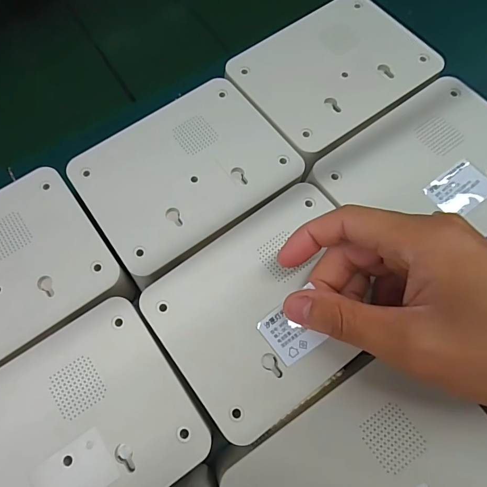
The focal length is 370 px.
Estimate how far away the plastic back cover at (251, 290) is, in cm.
21.7
